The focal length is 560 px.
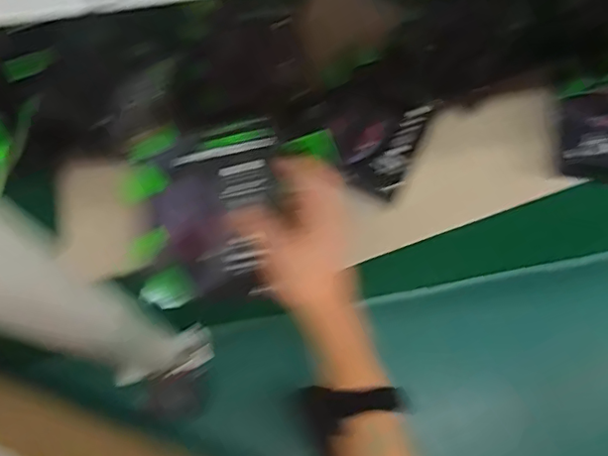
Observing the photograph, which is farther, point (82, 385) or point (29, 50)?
point (82, 385)

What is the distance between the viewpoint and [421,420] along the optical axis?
0.69m

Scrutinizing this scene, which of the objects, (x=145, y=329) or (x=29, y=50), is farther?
(x=145, y=329)

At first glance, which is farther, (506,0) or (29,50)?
(506,0)

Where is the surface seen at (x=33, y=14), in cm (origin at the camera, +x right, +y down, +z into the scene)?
(-7.8, -6.2, 16.5)

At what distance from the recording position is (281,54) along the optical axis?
2.435 ft

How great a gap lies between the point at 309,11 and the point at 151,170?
34.1 cm

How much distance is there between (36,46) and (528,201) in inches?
23.59

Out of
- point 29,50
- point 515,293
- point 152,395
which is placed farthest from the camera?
point 515,293

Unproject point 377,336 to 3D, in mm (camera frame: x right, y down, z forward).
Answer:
(92, 137, 697)

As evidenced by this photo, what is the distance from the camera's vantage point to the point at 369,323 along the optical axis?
692 millimetres

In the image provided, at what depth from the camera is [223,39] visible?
29.01 inches

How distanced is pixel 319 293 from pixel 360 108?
33.4 cm

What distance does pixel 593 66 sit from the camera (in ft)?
2.42

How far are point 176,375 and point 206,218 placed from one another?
8.78 inches

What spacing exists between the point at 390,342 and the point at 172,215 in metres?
0.33

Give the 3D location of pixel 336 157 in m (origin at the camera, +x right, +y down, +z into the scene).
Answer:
(0.042, -0.089, 0.708)

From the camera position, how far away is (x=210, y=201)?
537mm

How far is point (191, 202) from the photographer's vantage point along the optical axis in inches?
21.59

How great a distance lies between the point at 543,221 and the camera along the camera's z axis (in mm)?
732

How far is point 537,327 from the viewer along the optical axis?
70.6 centimetres

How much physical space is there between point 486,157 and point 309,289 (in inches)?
15.54

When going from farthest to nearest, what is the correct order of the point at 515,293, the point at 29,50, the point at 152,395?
the point at 515,293 > the point at 152,395 > the point at 29,50
